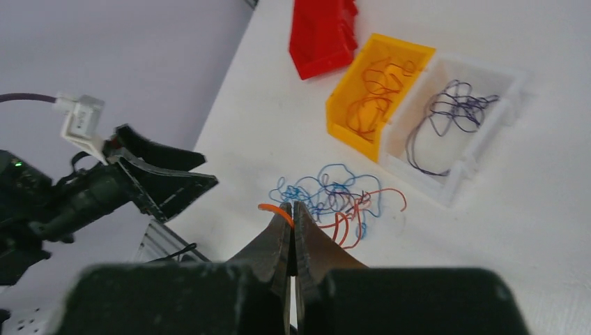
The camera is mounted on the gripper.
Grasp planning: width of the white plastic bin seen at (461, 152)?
~12.5 centimetres
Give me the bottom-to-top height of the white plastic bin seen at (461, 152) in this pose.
~8.2 centimetres
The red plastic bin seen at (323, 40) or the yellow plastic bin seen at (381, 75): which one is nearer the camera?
The yellow plastic bin
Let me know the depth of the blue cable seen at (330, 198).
~54.0 centimetres
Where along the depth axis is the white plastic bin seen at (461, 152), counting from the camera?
~43.0 centimetres
